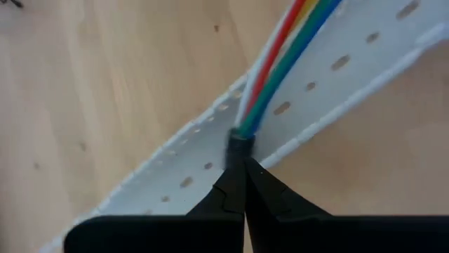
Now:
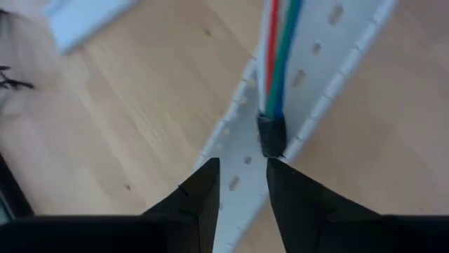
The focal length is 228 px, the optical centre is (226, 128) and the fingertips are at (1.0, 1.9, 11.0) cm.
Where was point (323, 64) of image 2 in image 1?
[312, 102]
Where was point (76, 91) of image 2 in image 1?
[65, 29]
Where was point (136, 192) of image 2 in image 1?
[90, 155]
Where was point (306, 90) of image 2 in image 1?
[286, 121]
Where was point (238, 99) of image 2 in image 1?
[216, 106]
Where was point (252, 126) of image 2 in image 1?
[221, 137]
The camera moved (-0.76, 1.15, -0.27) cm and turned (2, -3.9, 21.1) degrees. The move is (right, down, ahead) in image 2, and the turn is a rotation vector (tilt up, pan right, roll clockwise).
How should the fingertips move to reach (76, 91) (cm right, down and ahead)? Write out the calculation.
Match in image 1: (65, 29)
Lens distortion: small
Corrected for the turn = (65, 29) rotated by (-2, 3.9, -21.1) degrees = (67, 100)
Disparity in x = 67 - 76 = -9 px, too small to triangulate
Depth ≈ 25.4 cm
Right of the camera ≈ -16.9 cm
Down from the camera ≈ -4.1 cm
From the fingertips = (right, down, depth) - fingertips = (-16.9, -4.1, 25.4) - (1.0, 1.9, 11.0) = (-17.9, -6.0, 14.4) cm
Would closing now pinch that exact spot? no
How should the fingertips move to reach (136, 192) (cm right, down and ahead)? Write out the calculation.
Match in image 1: (90, 155)
Lens distortion: small, but the shift is too small to rely on once the turn is undone
Depth ≈ 23.7 cm
Right of the camera = (x - centre x) · depth / focal length = (136 - 226) · 23.7 / 228 = -9.4 cm
Down from the camera = (y - centre y) · depth / focal length = (192 - 128) · 23.7 / 228 = 6.7 cm
From the fingertips = (right, down, depth) - fingertips = (-9.4, 6.7, 23.7) - (1.0, 1.9, 11.0) = (-10.4, 4.8, 12.7) cm
Would closing now pinch that exact spot? no
